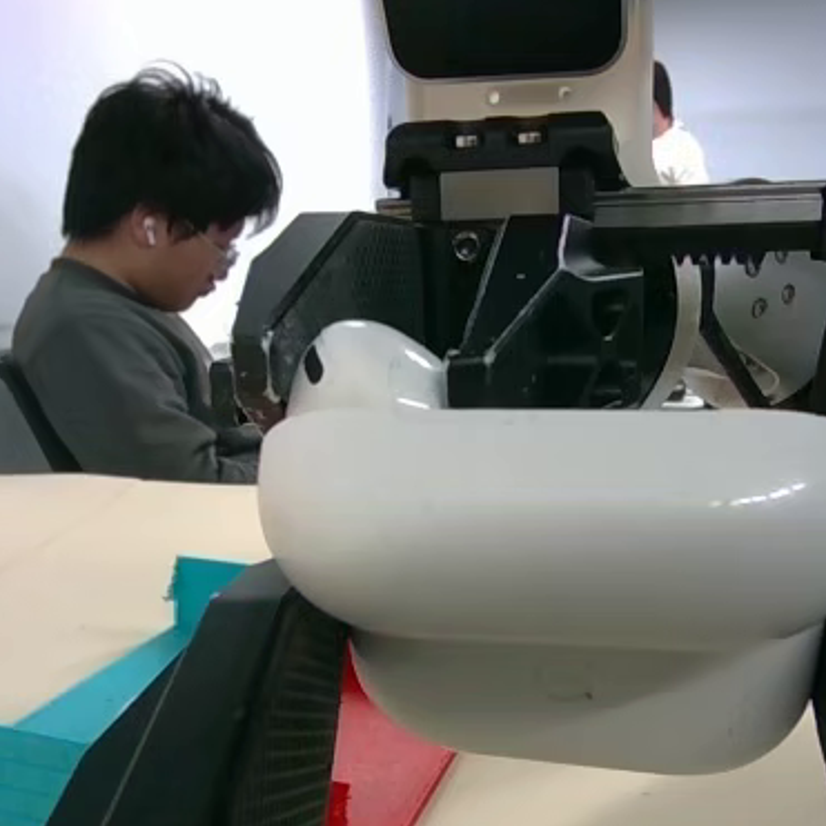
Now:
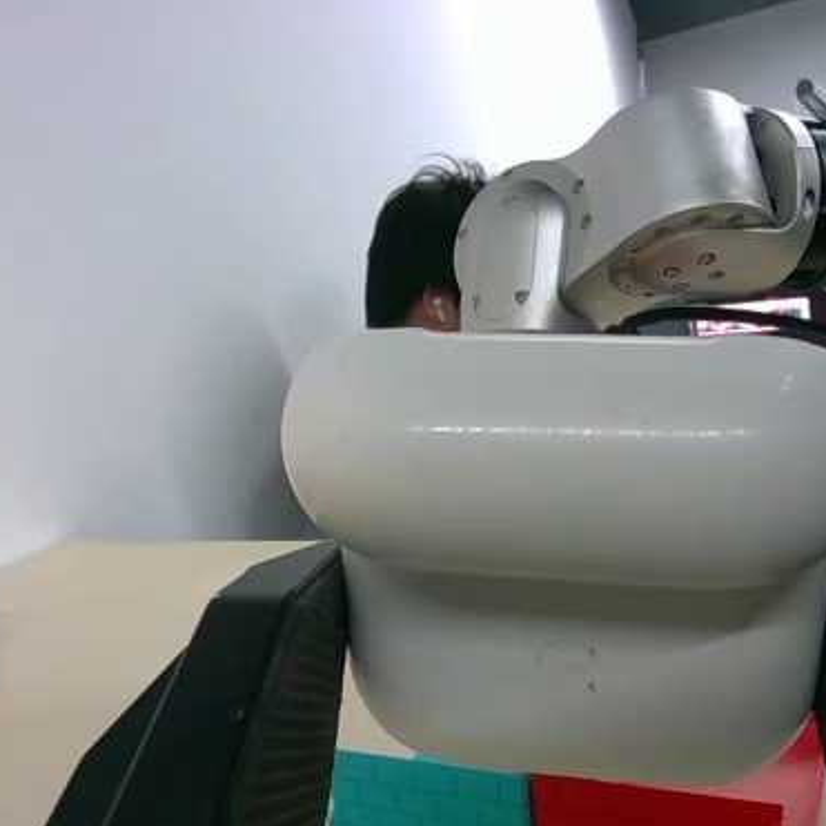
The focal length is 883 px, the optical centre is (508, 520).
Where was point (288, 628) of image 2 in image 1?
on the gripper
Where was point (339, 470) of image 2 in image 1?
moved
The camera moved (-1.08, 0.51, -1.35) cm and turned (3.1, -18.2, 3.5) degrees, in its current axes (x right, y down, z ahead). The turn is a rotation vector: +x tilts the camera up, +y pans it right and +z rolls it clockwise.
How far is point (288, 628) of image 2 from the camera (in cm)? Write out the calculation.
Match in image 1: it moves with the camera, so can't triangulate
Depth by eye: about 7.8 cm
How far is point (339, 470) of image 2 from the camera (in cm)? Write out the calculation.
Match in image 1: it moved, so can't triangulate
Depth by eye: about 8.0 cm
